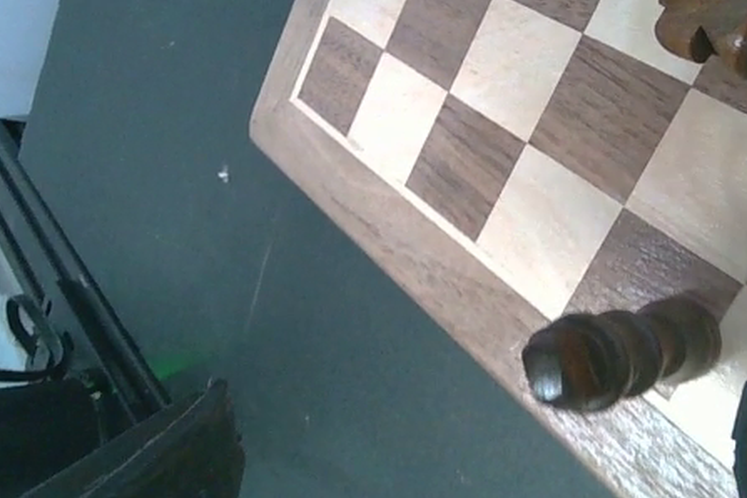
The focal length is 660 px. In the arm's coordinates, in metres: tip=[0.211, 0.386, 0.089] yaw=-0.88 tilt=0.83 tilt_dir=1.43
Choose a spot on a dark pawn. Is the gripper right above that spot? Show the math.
Dark pawn: pixel (587, 361)
Going straight down, the gripper lands at: (646, 375)
Error right in the picture ≈ 0.011 m, ignoring height (the point only appears left of the landing spot because of the viewpoint)
Error up in the picture ≈ 0.009 m
Picture right, in the arm's axes = (cos(yaw), sin(yaw)) = (cos(-0.88), sin(-0.88)) = (0.637, -0.771)
Picture up, in the arm's axes = (-sin(yaw), cos(yaw)) = (0.771, 0.637)
Move = error right × picture right + error up × picture up = 0.011 × (0.637, -0.771) + 0.009 × (0.771, 0.637) = (0.014, -0.003) m
Target = tip + move = (0.211, 0.386) + (0.014, -0.003) = (0.225, 0.383) m
Distance to move = √(0.014² + (-0.003)²) = 0.014 m
Lined up (within 0.02 m)? 0.014 < 0.02, so yes
